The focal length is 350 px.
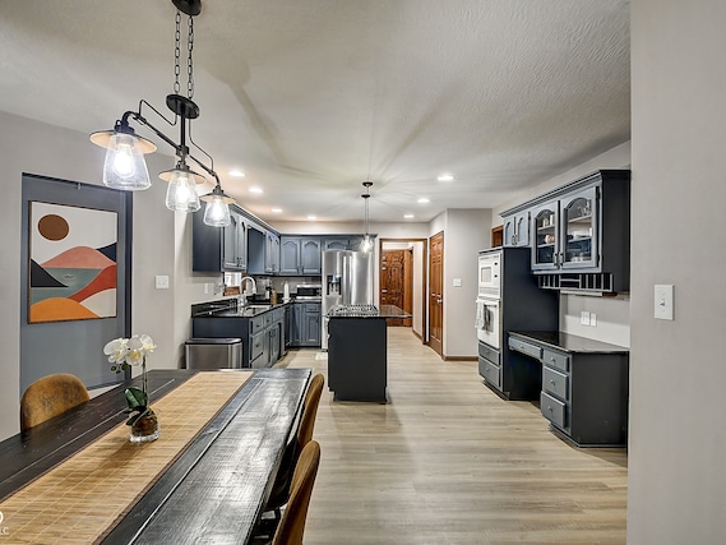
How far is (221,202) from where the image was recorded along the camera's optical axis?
2.14 meters

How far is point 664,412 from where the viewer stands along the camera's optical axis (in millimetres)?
1149

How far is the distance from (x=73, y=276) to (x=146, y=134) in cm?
137

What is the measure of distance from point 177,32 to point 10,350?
260cm

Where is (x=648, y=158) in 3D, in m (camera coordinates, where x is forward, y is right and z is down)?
(1.23, 0.99, -0.39)

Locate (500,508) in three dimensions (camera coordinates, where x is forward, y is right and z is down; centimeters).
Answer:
(212, 83, 143)

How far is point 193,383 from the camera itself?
2028mm

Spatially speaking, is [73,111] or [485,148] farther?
[485,148]

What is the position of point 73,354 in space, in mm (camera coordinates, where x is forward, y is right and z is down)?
(2989, -2506, 706)

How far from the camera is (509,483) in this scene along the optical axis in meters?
2.39

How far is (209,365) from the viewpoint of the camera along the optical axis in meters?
3.73

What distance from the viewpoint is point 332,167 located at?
3701 millimetres

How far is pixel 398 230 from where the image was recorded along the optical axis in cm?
729

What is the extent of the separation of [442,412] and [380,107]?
9.56 ft

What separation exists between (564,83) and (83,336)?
164 inches

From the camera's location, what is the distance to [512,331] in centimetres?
405

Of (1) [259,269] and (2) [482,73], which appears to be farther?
(1) [259,269]

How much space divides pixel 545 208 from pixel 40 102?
4320mm

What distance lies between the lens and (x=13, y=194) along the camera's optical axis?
2578mm

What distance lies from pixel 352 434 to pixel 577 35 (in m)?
3.13

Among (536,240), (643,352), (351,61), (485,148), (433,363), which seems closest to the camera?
(643,352)

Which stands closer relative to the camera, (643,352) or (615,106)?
(643,352)

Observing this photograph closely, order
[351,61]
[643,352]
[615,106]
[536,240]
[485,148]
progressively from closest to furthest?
[643,352]
[351,61]
[615,106]
[485,148]
[536,240]
